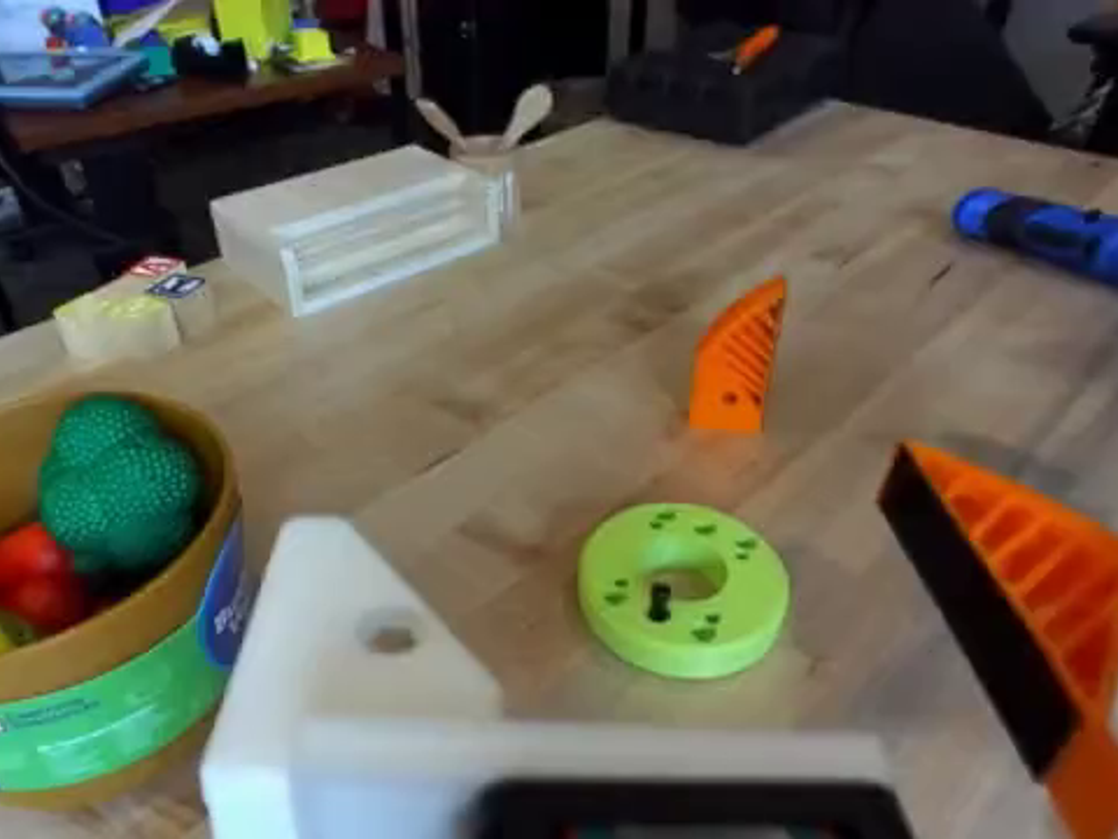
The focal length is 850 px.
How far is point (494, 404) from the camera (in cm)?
51.0
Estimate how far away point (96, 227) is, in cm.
149.4
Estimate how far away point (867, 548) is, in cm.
40.8
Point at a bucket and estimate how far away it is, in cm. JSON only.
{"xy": [45, 723], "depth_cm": 26.8}
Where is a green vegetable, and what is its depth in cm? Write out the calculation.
Pixel: (117, 478)
Edges: (121, 399), (121, 569)
Size in the image = 569 − 399 = 170 px
Actual size ≈ 6.4 cm
Depth = focal length × actual size ÷ size in the image = 850 × 6.4 ÷ 170 = 32.0 cm
